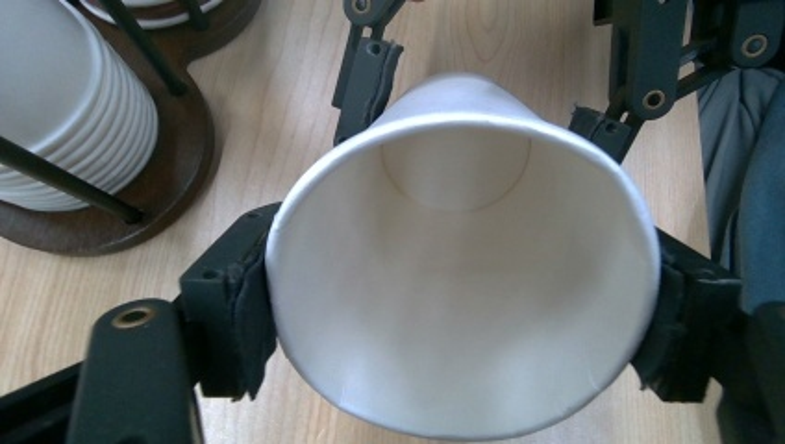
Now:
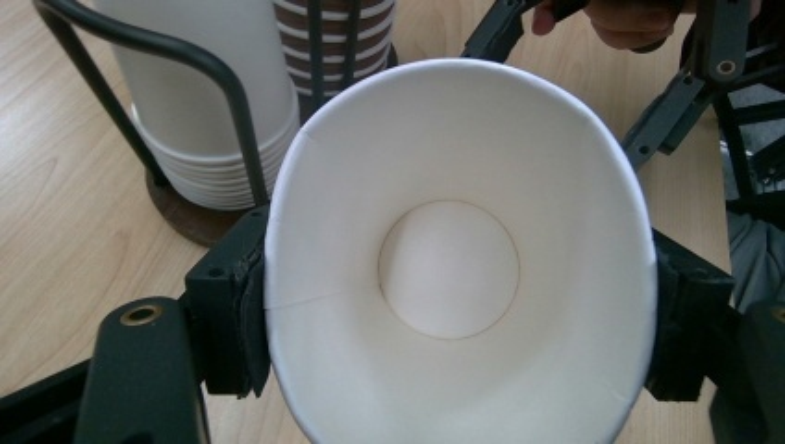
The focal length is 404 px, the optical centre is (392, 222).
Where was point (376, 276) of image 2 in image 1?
hidden
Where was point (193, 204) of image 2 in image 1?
[35, 212]
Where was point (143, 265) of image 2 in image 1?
[0, 296]
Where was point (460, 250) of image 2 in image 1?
[303, 240]
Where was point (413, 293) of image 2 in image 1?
hidden
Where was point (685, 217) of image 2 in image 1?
hidden
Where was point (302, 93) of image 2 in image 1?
[136, 28]
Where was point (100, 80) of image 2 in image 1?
out of view
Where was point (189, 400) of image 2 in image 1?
on the gripper
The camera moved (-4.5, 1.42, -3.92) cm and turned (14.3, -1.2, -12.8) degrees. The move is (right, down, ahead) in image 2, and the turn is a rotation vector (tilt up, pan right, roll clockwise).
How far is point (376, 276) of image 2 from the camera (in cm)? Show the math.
Same point in image 1: hidden, so can't triangulate
Depth ≈ 11.9 cm
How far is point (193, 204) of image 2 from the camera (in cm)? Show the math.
Same point in image 1: (35, 212)
Lens distortion: small
With the camera's turn undone = (35, 212) rotated by (-14.3, 1.2, 12.8) degrees = (49, 235)
Shift in x = 49 - 193 = -144 px
Pixels from centre = 49 - 392 = -343 px
Depth = (focal length * move right - pixels from centre * move ahead) / shift = (404 * (-4.5) - (-343) * (-3.92)) / (-144) = (-1818 - 1344.56) / (-144) = -3162.56 / (-144) = 22.0 cm
